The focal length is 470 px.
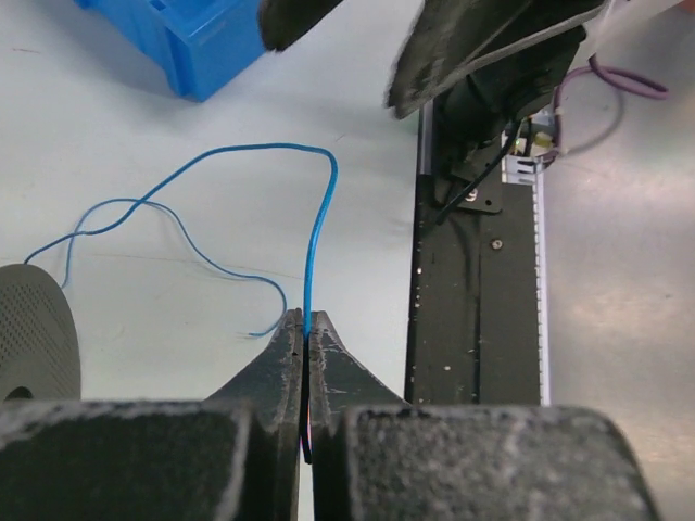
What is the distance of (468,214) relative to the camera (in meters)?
0.47

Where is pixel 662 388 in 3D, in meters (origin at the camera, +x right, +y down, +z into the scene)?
(0.296, 0.120, 0.459)

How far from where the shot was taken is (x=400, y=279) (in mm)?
436

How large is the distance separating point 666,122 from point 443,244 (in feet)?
1.05

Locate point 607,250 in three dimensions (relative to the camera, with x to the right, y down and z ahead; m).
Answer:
(0.261, -0.010, 0.488)

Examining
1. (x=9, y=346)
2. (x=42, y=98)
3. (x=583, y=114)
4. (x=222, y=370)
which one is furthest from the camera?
(x=583, y=114)

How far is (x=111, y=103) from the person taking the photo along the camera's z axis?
423mm

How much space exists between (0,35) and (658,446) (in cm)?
72.3

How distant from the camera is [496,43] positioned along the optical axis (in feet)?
0.44

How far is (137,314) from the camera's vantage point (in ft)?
1.24

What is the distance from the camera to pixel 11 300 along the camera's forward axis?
24.2 cm

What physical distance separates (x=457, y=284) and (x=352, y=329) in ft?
0.36

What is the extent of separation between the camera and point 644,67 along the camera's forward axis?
1.867 ft

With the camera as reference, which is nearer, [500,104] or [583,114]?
[500,104]

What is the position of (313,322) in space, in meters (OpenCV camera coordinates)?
(-0.010, 0.017, 0.129)

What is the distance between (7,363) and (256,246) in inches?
8.48

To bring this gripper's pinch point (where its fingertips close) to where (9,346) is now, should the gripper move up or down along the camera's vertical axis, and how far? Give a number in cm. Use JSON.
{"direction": "down", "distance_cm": 2.8}

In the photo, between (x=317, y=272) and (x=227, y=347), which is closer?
(x=227, y=347)

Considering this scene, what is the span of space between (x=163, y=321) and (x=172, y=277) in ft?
0.13

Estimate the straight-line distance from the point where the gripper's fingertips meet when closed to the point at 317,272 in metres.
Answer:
0.27

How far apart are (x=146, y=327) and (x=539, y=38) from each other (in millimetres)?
348

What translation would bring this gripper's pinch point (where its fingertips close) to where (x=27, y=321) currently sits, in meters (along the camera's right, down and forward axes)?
(-0.177, 0.017, 0.113)

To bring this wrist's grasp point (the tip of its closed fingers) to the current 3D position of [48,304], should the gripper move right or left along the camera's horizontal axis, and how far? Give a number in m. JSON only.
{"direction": "left", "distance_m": 0.183}

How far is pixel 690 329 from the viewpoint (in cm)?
48.2

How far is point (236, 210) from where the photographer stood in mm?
421

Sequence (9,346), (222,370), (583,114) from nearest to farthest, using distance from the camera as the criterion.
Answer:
(9,346), (222,370), (583,114)

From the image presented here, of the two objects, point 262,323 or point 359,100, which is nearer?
point 262,323
